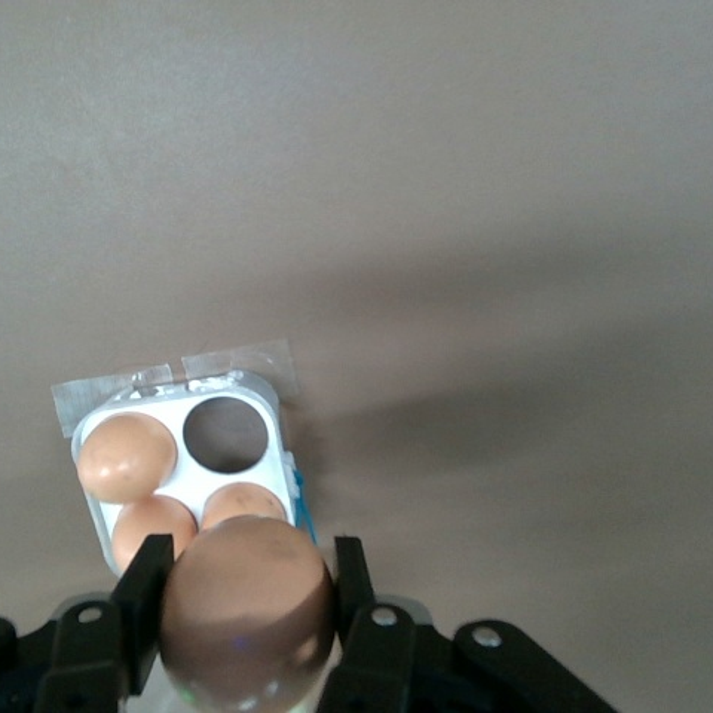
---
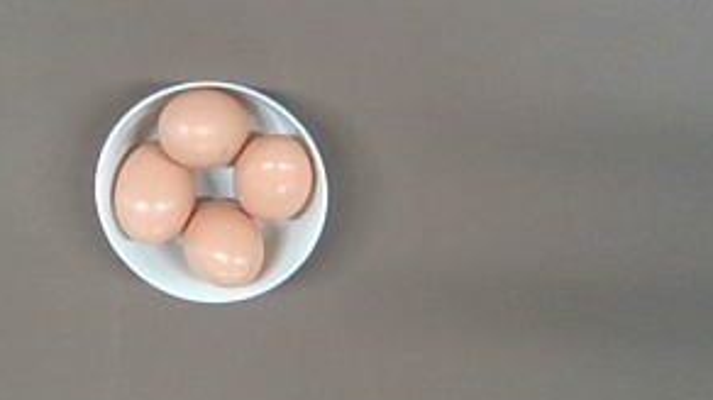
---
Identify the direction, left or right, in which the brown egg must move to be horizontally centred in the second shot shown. right
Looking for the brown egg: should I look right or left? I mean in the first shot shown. left
